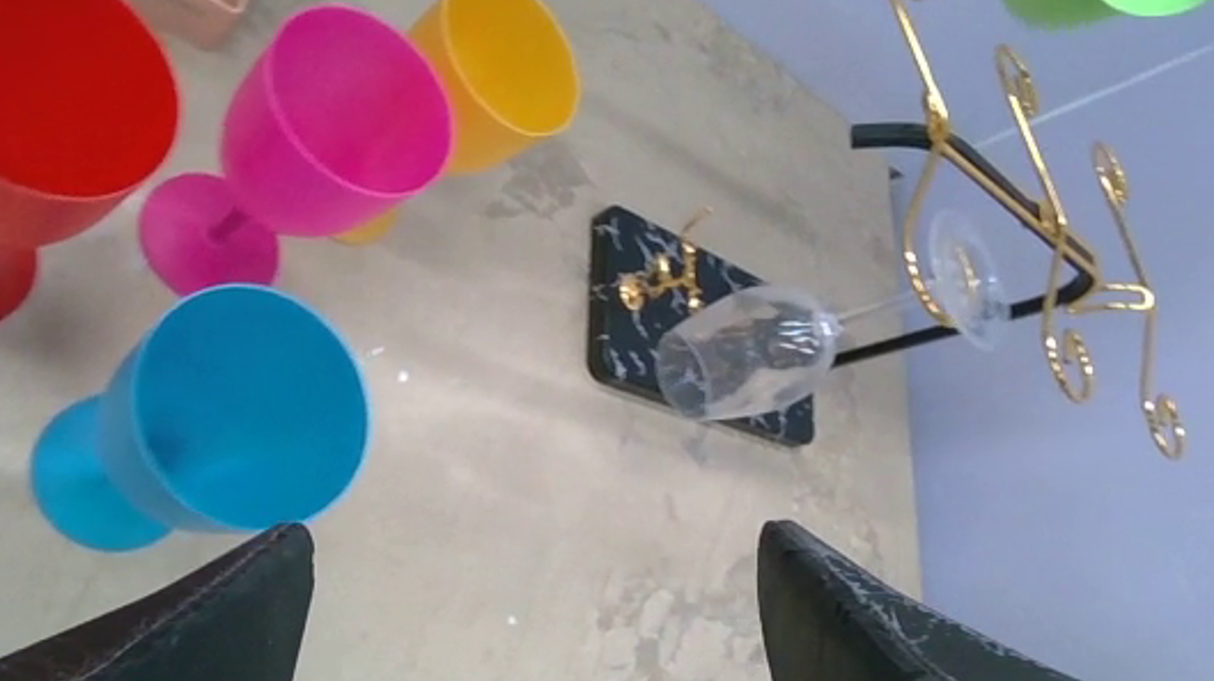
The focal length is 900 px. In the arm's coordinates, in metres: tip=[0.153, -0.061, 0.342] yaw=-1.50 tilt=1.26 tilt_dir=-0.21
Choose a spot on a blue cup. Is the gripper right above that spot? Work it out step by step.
Blue cup: pixel (239, 406)
Going straight down, the gripper lands at: (43, 630)
Error right in the picture ≈ 0.036 m
Error up in the picture ≈ 0.087 m
Picture right, in the arm's axes = (cos(yaw), sin(yaw)) = (cos(-1.50), sin(-1.50)) = (0.071, -0.997)
Picture up, in the arm's axes = (-sin(yaw), cos(yaw)) = (0.997, 0.071)
Move = error right · picture right + error up · picture up = 0.036 · (0.071, -0.997) + 0.087 · (0.997, 0.071) = (0.089, -0.030) m
Goal = tip + move = (0.153, -0.061) + (0.089, -0.030) = (0.242, -0.091) m
Length of the move = √(0.089² + (-0.030)²) = 0.094 m
Lined up (within 0.02 m)? 0.094 ≥ 0.02, so no
